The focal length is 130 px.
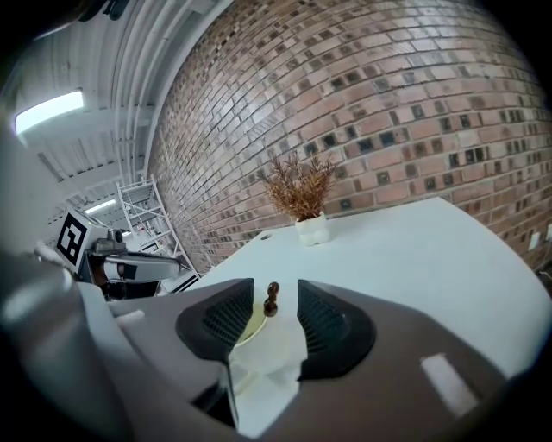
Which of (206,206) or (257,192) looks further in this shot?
(206,206)

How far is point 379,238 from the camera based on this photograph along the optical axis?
26.9 cm

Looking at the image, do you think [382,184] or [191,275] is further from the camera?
[191,275]

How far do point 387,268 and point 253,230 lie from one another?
0.690m

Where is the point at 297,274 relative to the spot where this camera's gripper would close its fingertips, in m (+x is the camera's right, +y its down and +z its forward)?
(0.056, 0.078, 0.181)

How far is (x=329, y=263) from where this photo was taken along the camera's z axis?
27.6 cm

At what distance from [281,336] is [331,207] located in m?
0.456

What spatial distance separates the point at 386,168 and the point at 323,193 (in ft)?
0.887

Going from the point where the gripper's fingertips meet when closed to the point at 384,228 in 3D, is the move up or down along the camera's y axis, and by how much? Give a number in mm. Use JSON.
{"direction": "up", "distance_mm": 24}

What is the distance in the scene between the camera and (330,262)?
0.276m

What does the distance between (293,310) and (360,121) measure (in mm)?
553

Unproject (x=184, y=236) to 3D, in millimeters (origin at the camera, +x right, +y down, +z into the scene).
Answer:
(-1331, 275, 1636)

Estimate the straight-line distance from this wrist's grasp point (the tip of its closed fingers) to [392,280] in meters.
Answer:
0.211

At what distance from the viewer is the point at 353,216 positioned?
452mm

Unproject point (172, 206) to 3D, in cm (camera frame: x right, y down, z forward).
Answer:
(-144.3, -15.2, 151.3)

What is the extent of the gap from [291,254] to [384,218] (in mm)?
310

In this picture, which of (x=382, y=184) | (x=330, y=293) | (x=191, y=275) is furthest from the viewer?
(x=191, y=275)

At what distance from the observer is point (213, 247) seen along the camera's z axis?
1181 millimetres

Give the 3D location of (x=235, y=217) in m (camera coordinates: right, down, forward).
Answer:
(-0.274, 0.001, 0.830)

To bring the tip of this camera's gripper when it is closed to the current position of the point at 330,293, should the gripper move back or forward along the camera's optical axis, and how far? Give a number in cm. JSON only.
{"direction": "back", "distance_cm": 3.1}

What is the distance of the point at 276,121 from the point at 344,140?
0.931 feet

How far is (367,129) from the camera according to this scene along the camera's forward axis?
327 millimetres

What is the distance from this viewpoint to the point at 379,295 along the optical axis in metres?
0.151

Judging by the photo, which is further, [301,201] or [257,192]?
[257,192]

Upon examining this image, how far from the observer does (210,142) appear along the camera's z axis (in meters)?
0.699

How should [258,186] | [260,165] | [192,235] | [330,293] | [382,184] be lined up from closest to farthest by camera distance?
[330,293] < [382,184] < [260,165] < [258,186] < [192,235]

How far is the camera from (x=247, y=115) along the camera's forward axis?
0.517 meters
